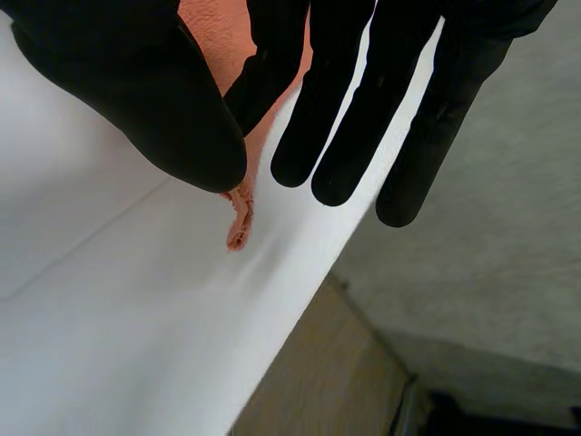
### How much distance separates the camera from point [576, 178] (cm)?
approx. 66.2 centimeters

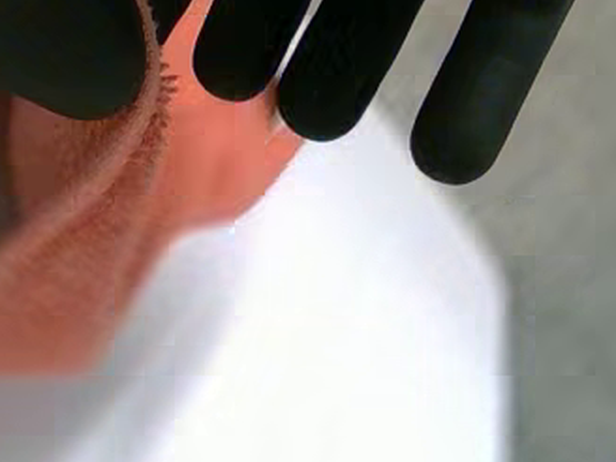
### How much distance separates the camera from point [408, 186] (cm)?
approx. 56.1 centimeters

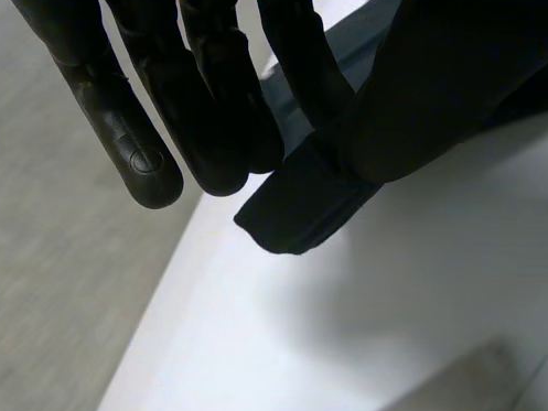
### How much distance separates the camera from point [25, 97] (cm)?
approx. 48.4 centimeters

